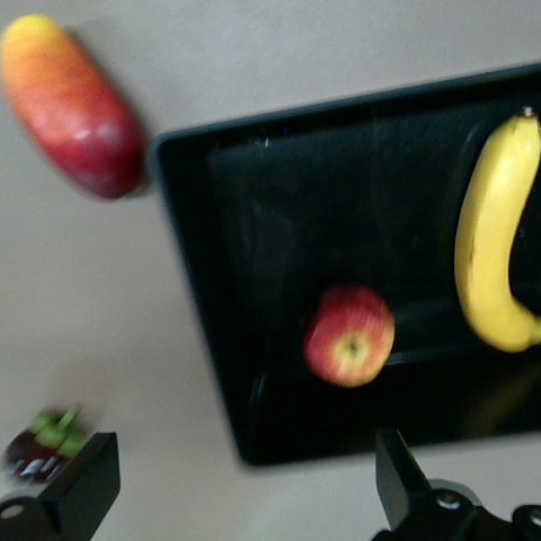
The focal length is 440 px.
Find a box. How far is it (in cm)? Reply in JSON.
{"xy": [196, 225], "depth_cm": 28.7}
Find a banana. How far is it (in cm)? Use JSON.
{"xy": [494, 237], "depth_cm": 31.1}
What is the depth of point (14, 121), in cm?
32.0
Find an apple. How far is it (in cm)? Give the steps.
Position in the image: (349, 336)
Opposite edges: (331, 382), (371, 290)
Size in pixels = √((371 - 331)² + (382 - 290)²) = 100 px
Real size ≈ 7.7 cm
Distance = focal length × real size / size in pixels = 440 × 7.7 / 100 = 33.9 cm
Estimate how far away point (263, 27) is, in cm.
29.5
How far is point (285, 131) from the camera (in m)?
0.318
